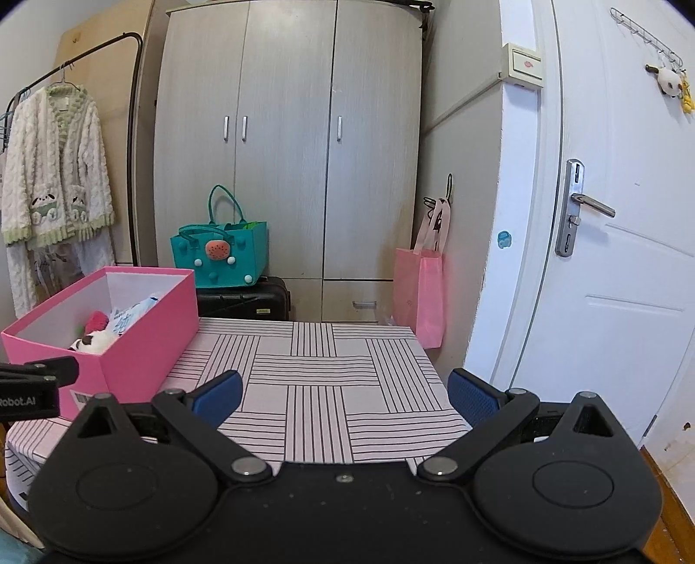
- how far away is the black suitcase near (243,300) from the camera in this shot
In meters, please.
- 1.074 meters
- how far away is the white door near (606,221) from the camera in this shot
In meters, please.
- 0.576 meters
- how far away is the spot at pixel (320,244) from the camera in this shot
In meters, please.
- 1.265 meters
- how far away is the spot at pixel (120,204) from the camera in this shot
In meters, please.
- 1.188 meters
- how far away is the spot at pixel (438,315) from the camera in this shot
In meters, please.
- 0.885 meters
